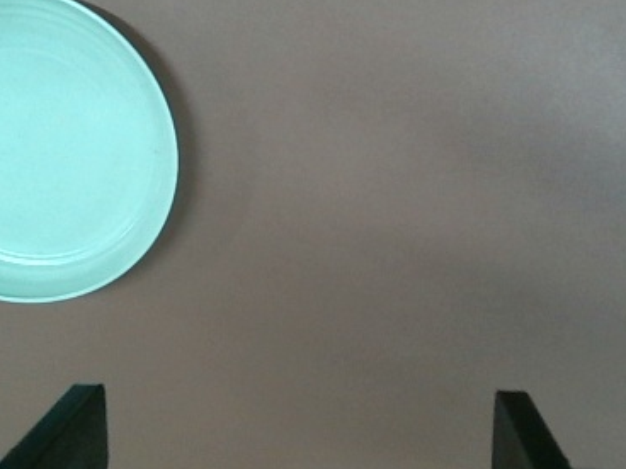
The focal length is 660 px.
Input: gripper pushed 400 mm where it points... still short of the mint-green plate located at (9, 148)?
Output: No.
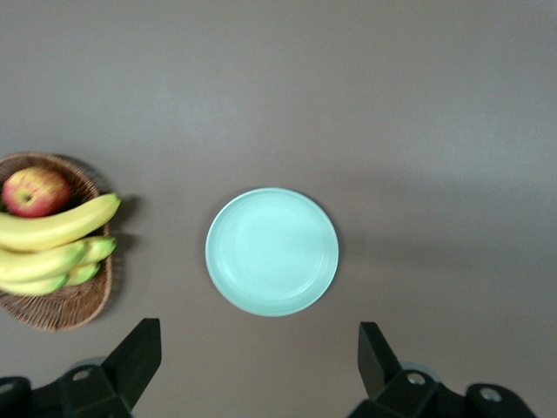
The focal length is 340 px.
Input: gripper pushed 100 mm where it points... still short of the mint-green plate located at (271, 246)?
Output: Yes.
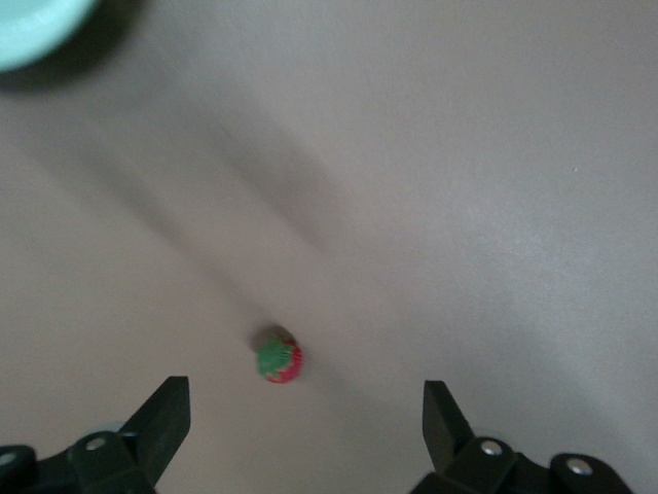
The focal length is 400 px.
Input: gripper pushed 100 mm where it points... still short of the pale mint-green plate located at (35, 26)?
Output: No.
